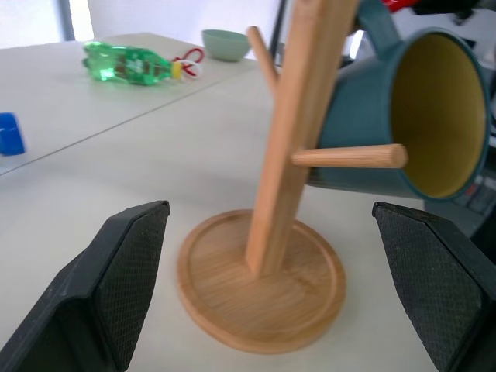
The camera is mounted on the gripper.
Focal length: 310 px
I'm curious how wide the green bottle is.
5.6 cm
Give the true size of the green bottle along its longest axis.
15.2 cm
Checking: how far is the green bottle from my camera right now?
48.9 cm
